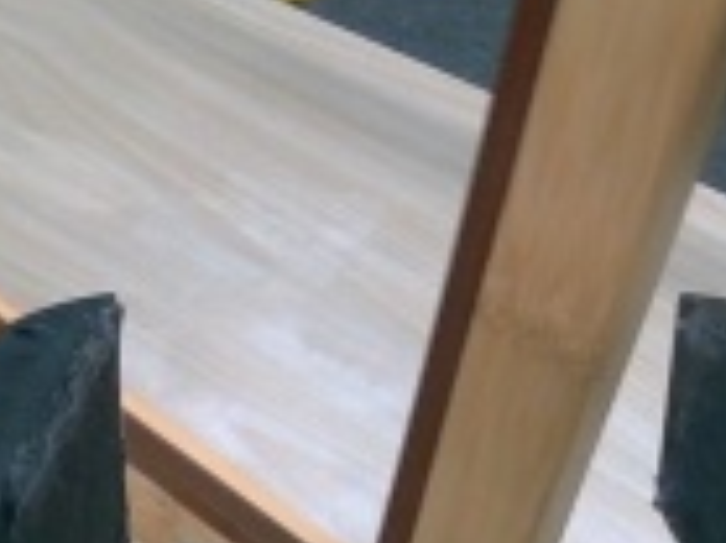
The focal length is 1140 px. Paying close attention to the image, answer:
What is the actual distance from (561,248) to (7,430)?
78mm

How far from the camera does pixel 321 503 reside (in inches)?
7.76

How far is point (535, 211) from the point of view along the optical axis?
0.14 meters

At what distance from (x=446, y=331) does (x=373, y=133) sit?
3.0 cm

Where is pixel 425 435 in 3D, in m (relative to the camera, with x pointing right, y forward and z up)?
(0.009, 0.163, -0.024)

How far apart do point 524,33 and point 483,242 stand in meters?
0.03

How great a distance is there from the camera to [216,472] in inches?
8.25

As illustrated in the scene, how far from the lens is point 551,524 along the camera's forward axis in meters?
0.16

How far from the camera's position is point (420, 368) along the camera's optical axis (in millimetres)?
172

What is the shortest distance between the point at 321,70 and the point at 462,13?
0.092 feet

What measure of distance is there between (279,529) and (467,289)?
0.07 m

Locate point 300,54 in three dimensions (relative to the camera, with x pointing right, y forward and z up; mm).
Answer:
(-9, 165, 31)

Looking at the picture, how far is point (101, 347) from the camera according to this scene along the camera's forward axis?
93mm

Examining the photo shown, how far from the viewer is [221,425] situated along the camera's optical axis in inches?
8.06

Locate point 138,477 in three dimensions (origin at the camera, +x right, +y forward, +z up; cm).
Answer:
(-4.3, 21.4, -3.9)

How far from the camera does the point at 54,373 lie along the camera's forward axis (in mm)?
86

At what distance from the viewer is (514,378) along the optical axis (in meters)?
0.15

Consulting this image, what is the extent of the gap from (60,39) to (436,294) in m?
0.09
